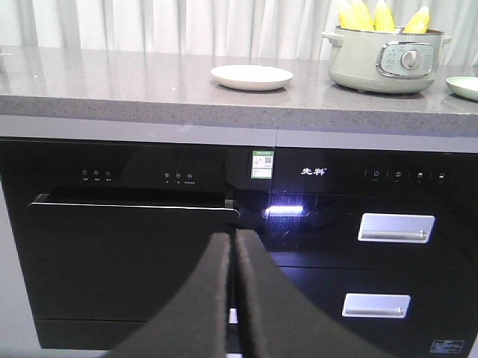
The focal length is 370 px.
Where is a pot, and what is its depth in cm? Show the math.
Pixel: (374, 61)
Opposite edges: (385, 92), (386, 32)
Apparent span = sqrt((386 - 385)**2 + (92 - 32)**2) = 60 px
Physical span ~ 12.5 cm
Depth = focal length * physical span / apparent span = 370 * 12.5 / 60 = 77.1 cm
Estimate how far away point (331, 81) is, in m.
0.953
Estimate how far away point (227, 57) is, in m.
1.268
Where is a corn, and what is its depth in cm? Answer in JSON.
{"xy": [419, 22], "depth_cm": 87.2}
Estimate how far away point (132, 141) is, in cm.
75.1
